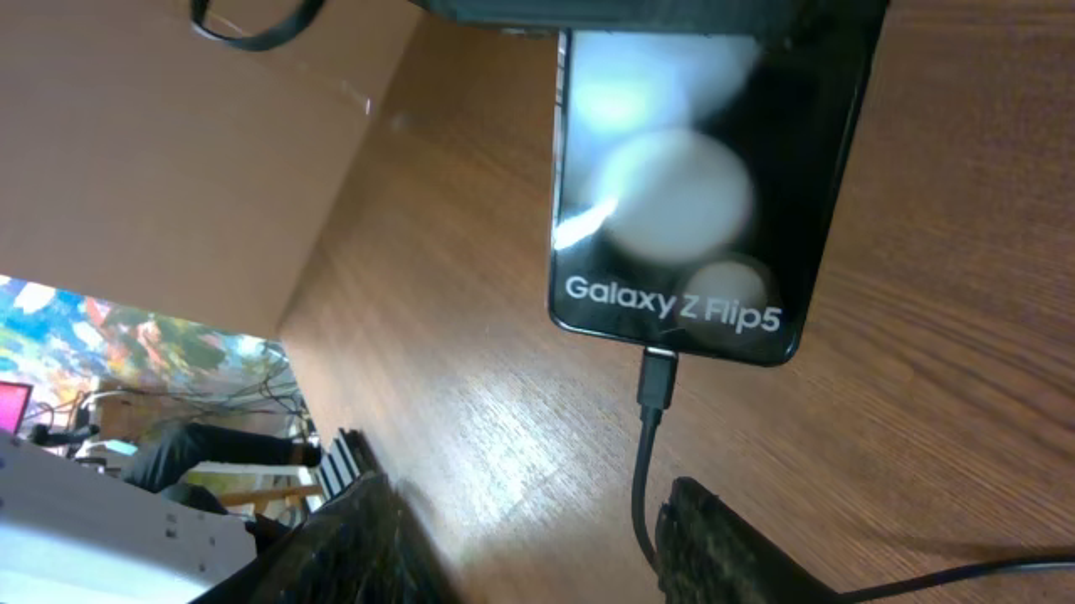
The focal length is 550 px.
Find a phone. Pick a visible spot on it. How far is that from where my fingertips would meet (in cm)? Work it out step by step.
Where the fingertips would meet: at (531, 500), depth ≈ 9.5 cm
Phone: at (707, 118), depth ≈ 13.1 cm
Ahead = object depth - fingertip depth = 13.1 - 9.5 = 3.6 cm
Right of the fingertips ≈ 4.3 cm
Down from the fingertips ≈ -7.9 cm
Straight-line distance = √(ahead² + right² + down²) = √(3.6² + 4.3² + (-7.9)²) = 9.7 cm
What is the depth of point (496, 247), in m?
0.51
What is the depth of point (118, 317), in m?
2.00
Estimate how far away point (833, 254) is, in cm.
29.2
